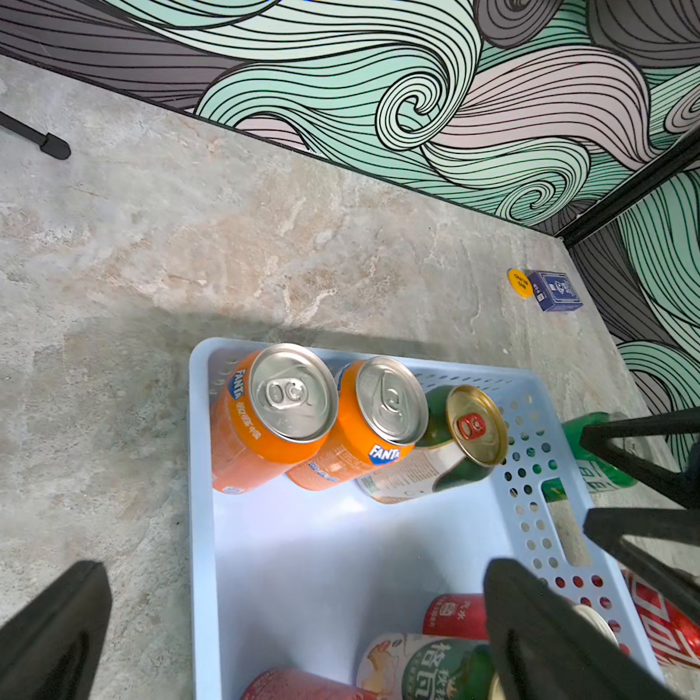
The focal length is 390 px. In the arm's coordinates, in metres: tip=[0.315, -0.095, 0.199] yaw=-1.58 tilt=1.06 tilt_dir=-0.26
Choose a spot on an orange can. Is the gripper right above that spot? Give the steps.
Orange can: at (273, 419)
Going straight down, the gripper lands at: (195, 593)
Gap right in the picture ≈ 0.023 m
Gap up in the picture ≈ 0.072 m
Picture right, in the arm's axes = (cos(yaw), sin(yaw)) = (cos(-1.58), sin(-1.58)) = (-0.009, -1.000)
Picture up, in the arm's axes = (-sin(yaw), cos(yaw)) = (1.000, -0.009)
Move = gap right · picture right + gap up · picture up = 0.023 · (-0.009, -1.000) + 0.072 · (1.000, -0.009) = (0.072, -0.024) m
Goal = tip + move = (0.315, -0.095) + (0.072, -0.024) = (0.387, -0.119) m
Distance to move = √(0.072² + (-0.024)²) = 0.076 m
Lined up (within 0.02 m)? 0.076 ≥ 0.02, so no
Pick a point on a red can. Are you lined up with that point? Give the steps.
Red can: at (685, 645)
Going straight down, the gripper lands at: (195, 593)
Gap right in the picture ≈ 0.357 m
Gap up in the picture ≈ -0.029 m
Picture right, in the arm's axes = (cos(yaw), sin(yaw)) = (cos(-1.58), sin(-1.58)) = (-0.009, -1.000)
Picture up, in the arm's axes = (-sin(yaw), cos(yaw)) = (1.000, -0.009)
Move = gap right · picture right + gap up · picture up = 0.357 · (-0.009, -1.000) + (-0.029) · (1.000, -0.009) = (-0.032, -0.357) m
Goal = tip + move = (0.315, -0.095) + (-0.032, -0.357) = (0.283, -0.452) m
Distance to move = √((-0.032)² + (-0.357)²) = 0.358 m
Lined up (within 0.02 m)? 0.358 ≥ 0.02, so no
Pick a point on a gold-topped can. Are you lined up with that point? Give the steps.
Gold-topped can: at (459, 450)
Going straight down, the gripper lands at: (195, 593)
Gap right in the picture ≈ 0.154 m
Gap up in the picture ≈ 0.075 m
Picture right, in the arm's axes = (cos(yaw), sin(yaw)) = (cos(-1.58), sin(-1.58)) = (-0.009, -1.000)
Picture up, in the arm's axes = (-sin(yaw), cos(yaw)) = (1.000, -0.009)
Move = gap right · picture right + gap up · picture up = 0.154 · (-0.009, -1.000) + 0.075 · (1.000, -0.009) = (0.074, -0.155) m
Goal = tip + move = (0.315, -0.095) + (0.074, -0.155) = (0.389, -0.250) m
Distance to move = √(0.074² + (-0.155)²) = 0.172 m
Lined up (within 0.02 m)? 0.172 ≥ 0.02, so no
